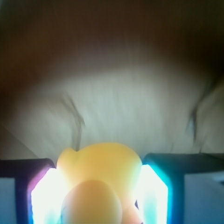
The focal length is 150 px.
lens-to-spot at pixel (139, 87) distance ... 14.1 centimeters
the spot at pixel (139, 87) to the spot at pixel (41, 78) dist ... 8.7 centimeters
the spot at pixel (76, 75) depth estimate ... 13.5 centimeters
estimated depth of the spot at pixel (13, 103) ... 13.1 centimeters
the spot at pixel (93, 41) z-depth ... 12.0 centimeters
range the spot at pixel (13, 103) to the spot at pixel (114, 47) ... 10.3 centimeters
the spot at pixel (188, 88) camera distance ... 14.1 centimeters
